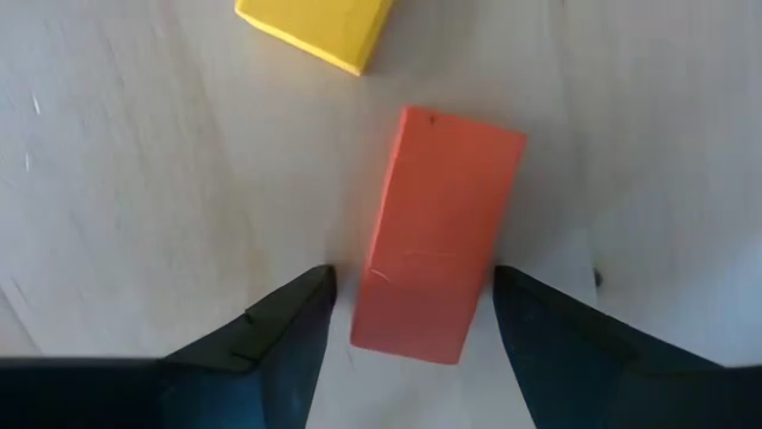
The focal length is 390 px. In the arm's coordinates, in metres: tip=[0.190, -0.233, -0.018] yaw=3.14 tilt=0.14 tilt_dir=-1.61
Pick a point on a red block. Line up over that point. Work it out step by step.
Red block: at (435, 232)
Where the gripper would land: (419, 285)
Error right in the image: about 0.002 m
Error up in the image: about 0.019 m
Image right, in the arm's axes = (cos(yaw), sin(yaw)) = (cos(3.14), sin(3.14)) = (-1.000, 0.002)
Image up, in the arm's axes = (-sin(yaw), cos(yaw)) = (-0.002, -1.000)
Move = error right * image right + error up * image up = 0.002 * (-1.000, 0.002) + 0.019 * (-0.002, -1.000) = (-0.002, -0.019) m
Target = tip + move = (0.190, -0.233) + (-0.002, -0.019) = (0.188, -0.252) m
Length of the move = sqrt((-0.002)^2 + (-0.019)^2) = 0.019 m
Lined up before the move (within 0.02 m)? 0.019 < 0.02, so yes
